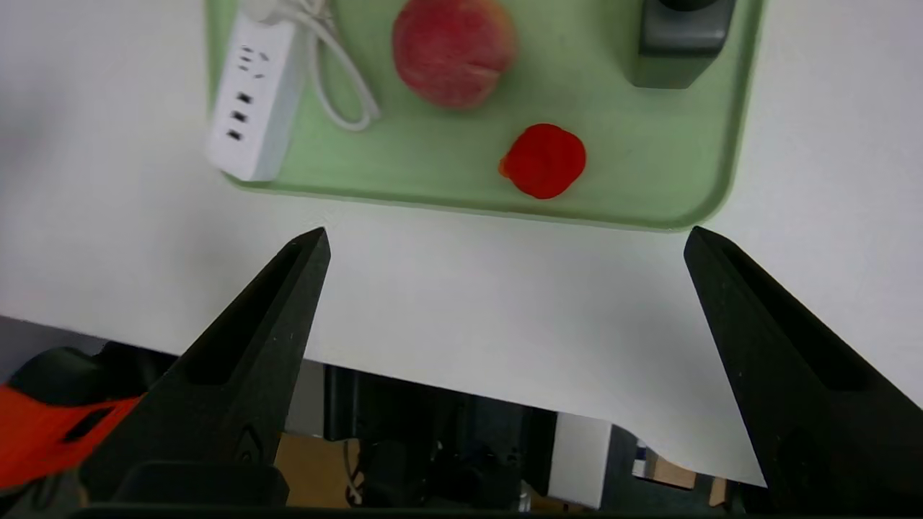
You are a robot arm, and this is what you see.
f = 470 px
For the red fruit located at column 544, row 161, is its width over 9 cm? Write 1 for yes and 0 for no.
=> 0
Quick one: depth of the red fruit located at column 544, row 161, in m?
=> 0.29 m.
